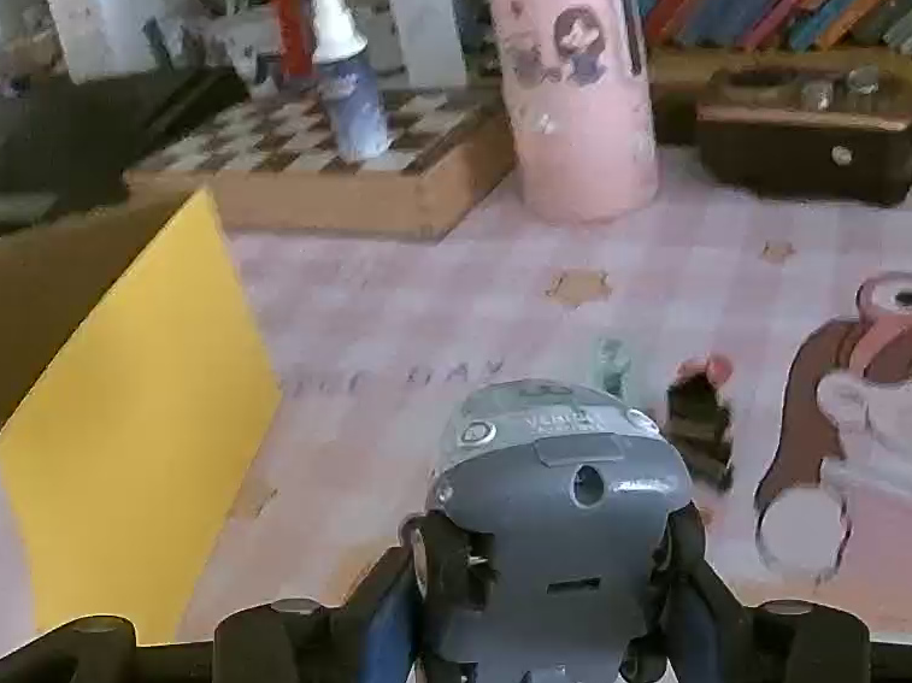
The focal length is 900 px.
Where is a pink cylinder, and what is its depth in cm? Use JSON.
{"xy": [570, 70], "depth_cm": 47.5}
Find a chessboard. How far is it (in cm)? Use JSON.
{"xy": [354, 154], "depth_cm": 54.7}
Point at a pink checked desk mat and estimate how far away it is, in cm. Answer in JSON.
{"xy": [448, 288], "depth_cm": 49.7}
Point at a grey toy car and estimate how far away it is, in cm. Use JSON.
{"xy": [553, 517], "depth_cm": 11.6}
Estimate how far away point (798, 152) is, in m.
0.498
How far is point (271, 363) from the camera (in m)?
0.464
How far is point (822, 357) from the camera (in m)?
0.395
